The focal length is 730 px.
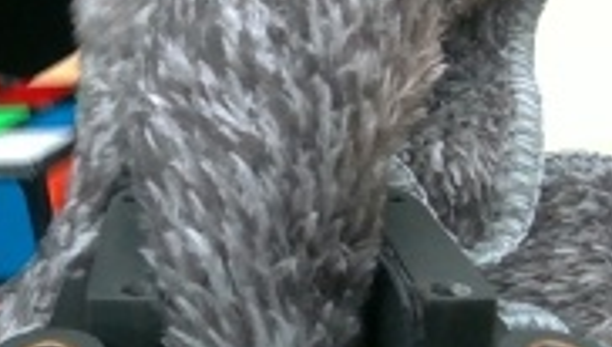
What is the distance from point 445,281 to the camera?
0.075m

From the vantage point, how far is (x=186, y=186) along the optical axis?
0.069 m

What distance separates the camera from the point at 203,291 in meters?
0.069

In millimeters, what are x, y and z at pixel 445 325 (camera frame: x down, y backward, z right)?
(15, -72, 13)

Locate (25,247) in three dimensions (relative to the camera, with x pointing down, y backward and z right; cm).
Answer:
(1.1, -10.6, -4.2)

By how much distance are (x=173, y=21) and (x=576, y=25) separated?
438mm

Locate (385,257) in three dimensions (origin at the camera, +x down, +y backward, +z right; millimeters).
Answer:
(9, -79, 8)

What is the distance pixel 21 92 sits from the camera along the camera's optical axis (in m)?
0.144

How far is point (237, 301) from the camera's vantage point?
0.225 ft

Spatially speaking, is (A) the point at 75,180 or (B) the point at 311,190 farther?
(A) the point at 75,180

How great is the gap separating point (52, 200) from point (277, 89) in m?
0.053

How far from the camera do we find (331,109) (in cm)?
7.0

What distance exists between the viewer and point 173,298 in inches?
2.73

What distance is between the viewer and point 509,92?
0.517 ft

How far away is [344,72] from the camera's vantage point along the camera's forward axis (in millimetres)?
70

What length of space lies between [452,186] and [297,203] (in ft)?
0.247

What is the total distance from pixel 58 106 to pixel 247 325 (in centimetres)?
8.3

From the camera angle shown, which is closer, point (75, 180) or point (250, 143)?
point (250, 143)

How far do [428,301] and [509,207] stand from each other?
83 mm
